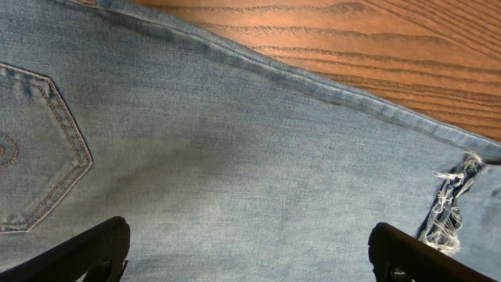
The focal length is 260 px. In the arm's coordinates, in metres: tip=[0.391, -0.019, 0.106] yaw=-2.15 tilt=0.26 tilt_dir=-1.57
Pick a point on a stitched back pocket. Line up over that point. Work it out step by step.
Stitched back pocket: at (35, 149)
Where the gripper would land: (218, 140)
Error right in the image ≈ -0.128 m
Error up in the image ≈ 0.001 m
Image right, in the arm's axes = (cos(yaw), sin(yaw)) = (cos(-2.15), sin(-2.15)) = (-0.547, -0.837)
Image up, in the arm's axes = (-sin(yaw), cos(yaw)) = (0.837, -0.547)
Move = error right × image right + error up × image up = -0.128 × (-0.547, -0.837) + 0.001 × (0.837, -0.547) = (0.071, 0.107) m
New position = tip + move = (0.391, -0.019) + (0.071, 0.107) = (0.462, 0.088) m
Length of the move = √(0.071² + 0.107²) = 0.128 m
Lined up already (within 0.02 m)? 0.128 ≥ 0.02, so no
